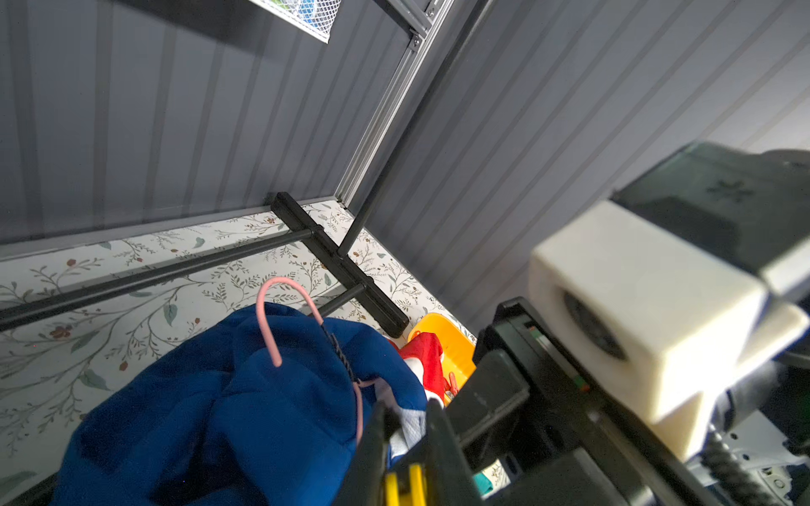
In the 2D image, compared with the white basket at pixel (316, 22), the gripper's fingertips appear lower.
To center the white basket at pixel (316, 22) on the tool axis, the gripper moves 10 centimeters left and 16 centimeters up.
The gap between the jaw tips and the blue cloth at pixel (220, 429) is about 13 centimeters.
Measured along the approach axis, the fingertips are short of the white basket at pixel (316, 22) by 34 centimeters.
